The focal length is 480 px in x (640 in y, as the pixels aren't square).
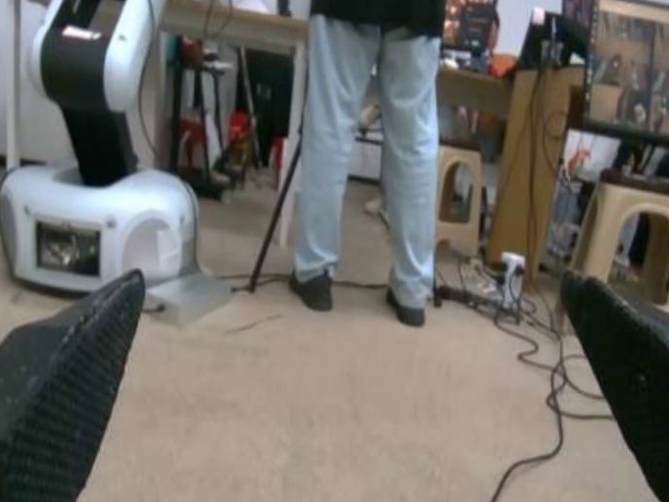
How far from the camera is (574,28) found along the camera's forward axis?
198.6 centimetres

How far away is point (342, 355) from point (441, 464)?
1.260ft

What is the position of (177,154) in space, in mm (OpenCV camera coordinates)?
(-853, -391, 2561)

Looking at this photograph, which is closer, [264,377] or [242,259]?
[264,377]

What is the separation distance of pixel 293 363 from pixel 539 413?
1.944ft

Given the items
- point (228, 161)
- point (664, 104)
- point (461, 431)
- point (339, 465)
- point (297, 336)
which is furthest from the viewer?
point (228, 161)

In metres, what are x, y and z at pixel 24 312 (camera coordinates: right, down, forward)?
(-0.750, 0.111, 1.109)

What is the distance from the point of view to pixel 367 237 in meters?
2.399

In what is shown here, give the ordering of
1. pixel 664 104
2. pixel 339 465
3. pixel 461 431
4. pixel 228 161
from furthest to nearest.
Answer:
1. pixel 228 161
2. pixel 664 104
3. pixel 461 431
4. pixel 339 465

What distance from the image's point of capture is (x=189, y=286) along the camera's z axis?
1.315m

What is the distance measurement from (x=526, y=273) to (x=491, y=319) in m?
0.467

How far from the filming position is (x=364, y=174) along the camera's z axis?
382.9cm

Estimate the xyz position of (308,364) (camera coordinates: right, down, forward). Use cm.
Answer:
(-6.6, 20.5, 114.3)

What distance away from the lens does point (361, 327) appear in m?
1.398

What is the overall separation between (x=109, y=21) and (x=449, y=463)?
1.263 m

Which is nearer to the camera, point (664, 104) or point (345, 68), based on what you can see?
point (345, 68)

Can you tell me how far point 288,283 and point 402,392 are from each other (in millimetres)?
600

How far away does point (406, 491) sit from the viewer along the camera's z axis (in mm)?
812

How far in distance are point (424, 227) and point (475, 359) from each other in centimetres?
34.1

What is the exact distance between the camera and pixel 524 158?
2.037 m

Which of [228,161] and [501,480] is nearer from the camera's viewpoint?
[501,480]

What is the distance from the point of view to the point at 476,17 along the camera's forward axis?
270.6 centimetres

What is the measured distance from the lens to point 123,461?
0.738m
